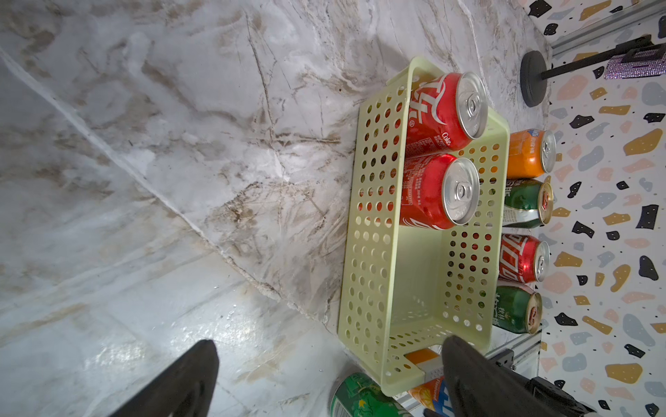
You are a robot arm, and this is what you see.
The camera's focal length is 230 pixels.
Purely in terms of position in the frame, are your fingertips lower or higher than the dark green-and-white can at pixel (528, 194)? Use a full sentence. In the frame, the fingertips appear lower than the dark green-and-white can at pixel (528, 194).
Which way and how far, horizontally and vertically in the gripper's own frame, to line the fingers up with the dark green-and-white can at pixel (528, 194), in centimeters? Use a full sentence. In the gripper frame, pointing the fingers straight at the dark green-and-white can at pixel (528, 194) calls for a shift of 27.2 centimeters right and 3.0 centimeters down.
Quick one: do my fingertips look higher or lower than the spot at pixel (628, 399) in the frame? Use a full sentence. The fingertips are higher in the frame.
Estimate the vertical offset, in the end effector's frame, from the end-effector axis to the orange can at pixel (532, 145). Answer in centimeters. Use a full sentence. The up/down offset of the orange can at pixel (532, 145) from the tool axis, in the tool frame, is 2.7 centimeters up.
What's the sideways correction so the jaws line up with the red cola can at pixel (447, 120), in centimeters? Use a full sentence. Compared with the fingertips, the red cola can at pixel (447, 120) sits off to the side by 10.3 centimeters right.
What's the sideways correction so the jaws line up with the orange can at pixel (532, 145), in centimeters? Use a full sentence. Compared with the fingertips, the orange can at pixel (532, 145) sits off to the side by 27.2 centimeters right.
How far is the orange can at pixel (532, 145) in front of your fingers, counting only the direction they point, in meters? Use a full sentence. The axial distance from the jaws to the orange can at pixel (532, 145) is 0.256 meters.
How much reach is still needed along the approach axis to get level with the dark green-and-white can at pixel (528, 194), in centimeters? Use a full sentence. Measured along the approach axis, the fingertips are short of the dark green-and-white can at pixel (528, 194) by 23.5 centimeters.
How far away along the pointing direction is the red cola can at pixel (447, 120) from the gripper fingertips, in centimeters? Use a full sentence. The gripper's remaining advance to be level with the red cola can at pixel (447, 120) is 15.5 centimeters.
